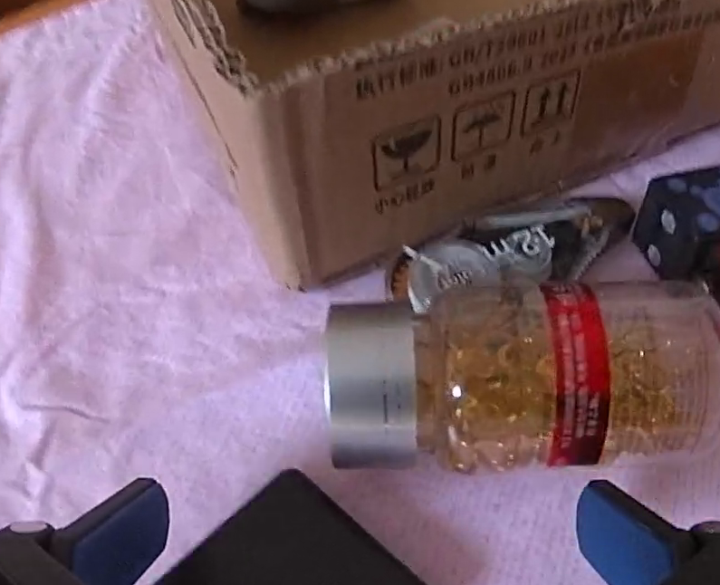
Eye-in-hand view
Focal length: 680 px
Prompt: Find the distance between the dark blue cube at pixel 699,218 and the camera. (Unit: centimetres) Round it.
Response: 18 centimetres

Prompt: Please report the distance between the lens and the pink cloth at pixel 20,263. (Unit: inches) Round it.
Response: 9 inches

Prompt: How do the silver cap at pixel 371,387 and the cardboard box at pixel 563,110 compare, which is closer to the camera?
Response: the silver cap

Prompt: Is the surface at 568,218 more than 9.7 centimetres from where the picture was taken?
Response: yes

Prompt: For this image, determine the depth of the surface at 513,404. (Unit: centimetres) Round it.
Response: 14 centimetres

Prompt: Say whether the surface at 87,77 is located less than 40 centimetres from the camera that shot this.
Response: yes

